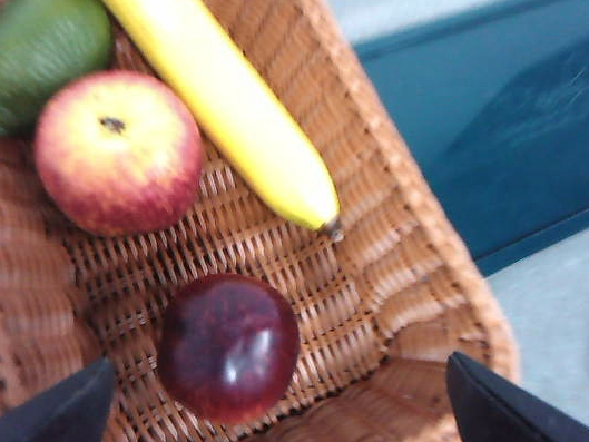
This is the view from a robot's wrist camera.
### Is the red-and-yellow apple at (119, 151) narrower than a width of 90 mm? Reply YES or NO.
YES

### With fingers that open to 40 mm, is the dark maroon plum narrow enough for the gripper to close around it? Reply YES or NO.
NO

### Tell me whether the brown wicker basket at (52, 297) is left or right of the yellow banana in the image.
left

### what's the camera-frame offset from the dark maroon plum at (227, 350) to the yellow banana at (164, 16) (left/right, up/down, forward/back)? Answer in millimeters. No need to be exact. Positive means right and down and forward.
[-35, -146, 50]

